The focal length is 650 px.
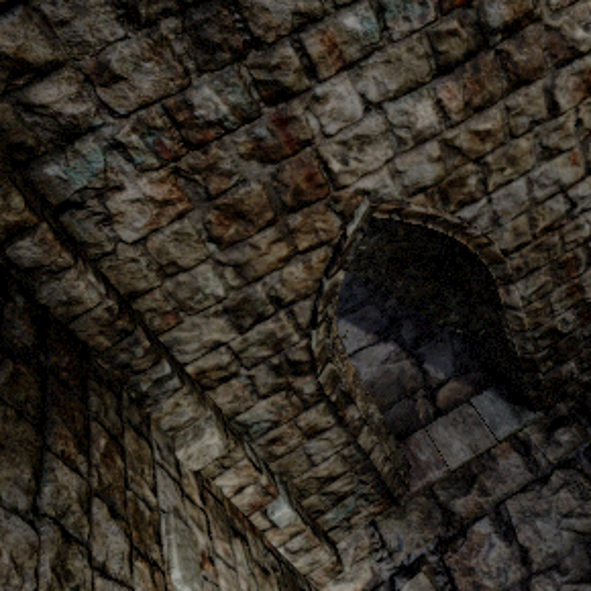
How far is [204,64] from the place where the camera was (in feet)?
13.7

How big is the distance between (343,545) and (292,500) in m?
1.53

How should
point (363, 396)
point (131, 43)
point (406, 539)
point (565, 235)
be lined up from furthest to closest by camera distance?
1. point (406, 539)
2. point (363, 396)
3. point (565, 235)
4. point (131, 43)

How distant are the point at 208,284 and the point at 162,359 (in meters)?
0.66

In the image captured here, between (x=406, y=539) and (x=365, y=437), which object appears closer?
(x=365, y=437)

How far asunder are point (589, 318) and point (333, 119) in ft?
13.7

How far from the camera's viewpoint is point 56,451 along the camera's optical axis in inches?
159

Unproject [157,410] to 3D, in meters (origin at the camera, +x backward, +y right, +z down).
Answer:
(-5.53, -1.03, 0.87)

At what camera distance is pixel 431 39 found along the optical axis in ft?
14.5

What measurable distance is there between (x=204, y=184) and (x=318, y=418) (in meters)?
2.85

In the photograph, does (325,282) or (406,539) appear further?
(406,539)

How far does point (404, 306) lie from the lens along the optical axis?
10.1m

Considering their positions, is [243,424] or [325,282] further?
[243,424]

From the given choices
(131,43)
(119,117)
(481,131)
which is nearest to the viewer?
(131,43)

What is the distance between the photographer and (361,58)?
14.5ft

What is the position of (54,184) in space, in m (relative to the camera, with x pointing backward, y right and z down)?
(-4.49, -1.53, -0.75)

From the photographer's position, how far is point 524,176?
17.9ft

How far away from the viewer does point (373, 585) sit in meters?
7.60

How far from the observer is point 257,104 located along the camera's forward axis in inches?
175

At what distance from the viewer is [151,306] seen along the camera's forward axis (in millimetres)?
5245

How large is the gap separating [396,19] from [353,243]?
6.03 ft

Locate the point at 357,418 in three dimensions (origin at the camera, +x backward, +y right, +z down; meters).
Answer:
(-6.74, 0.67, 1.21)

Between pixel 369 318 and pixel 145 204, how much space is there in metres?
6.04
